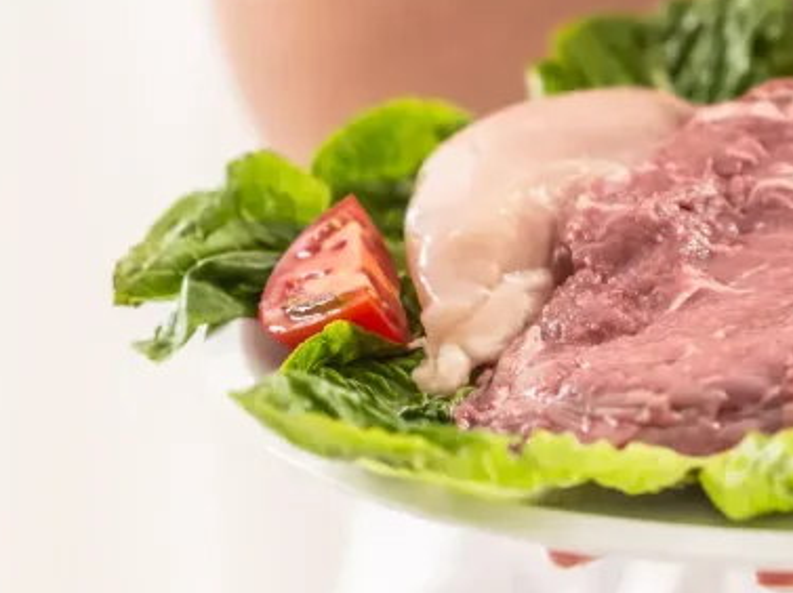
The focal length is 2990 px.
i need the depth for the raw chicken breast
(in cm) -> It's about 67.8 centimetres away.
